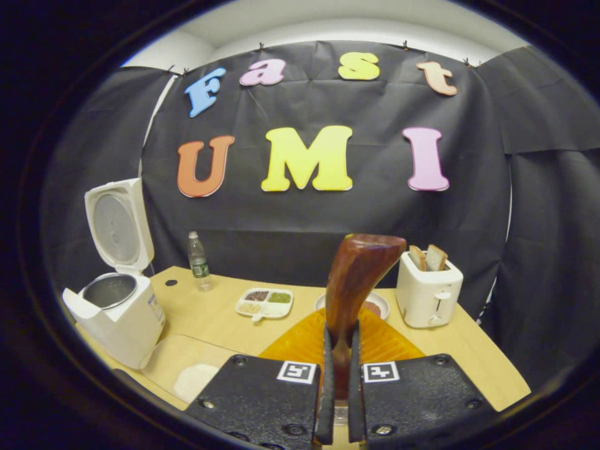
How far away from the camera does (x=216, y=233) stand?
0.83 meters

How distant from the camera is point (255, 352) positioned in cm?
33.8

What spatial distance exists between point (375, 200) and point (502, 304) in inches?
34.10

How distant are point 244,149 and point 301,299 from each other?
68.8cm

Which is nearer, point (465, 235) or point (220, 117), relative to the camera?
point (465, 235)

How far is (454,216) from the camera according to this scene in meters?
0.62

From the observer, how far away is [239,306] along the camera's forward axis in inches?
20.25

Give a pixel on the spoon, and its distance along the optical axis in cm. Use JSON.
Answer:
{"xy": [353, 281], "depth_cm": 8.7}

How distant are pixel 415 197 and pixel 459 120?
490mm

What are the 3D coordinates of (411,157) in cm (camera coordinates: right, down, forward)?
(41.6, -30.3, 64.1)

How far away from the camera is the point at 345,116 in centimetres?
70.2

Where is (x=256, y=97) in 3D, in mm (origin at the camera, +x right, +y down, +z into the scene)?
(-235, -646, 718)

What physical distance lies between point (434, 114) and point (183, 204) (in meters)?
1.20

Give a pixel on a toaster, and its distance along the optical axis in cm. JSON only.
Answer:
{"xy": [429, 291], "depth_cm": 33.2}

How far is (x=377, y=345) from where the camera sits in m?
0.08

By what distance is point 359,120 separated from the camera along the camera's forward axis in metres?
0.69

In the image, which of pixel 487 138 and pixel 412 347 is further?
pixel 487 138

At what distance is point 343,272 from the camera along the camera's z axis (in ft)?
0.29
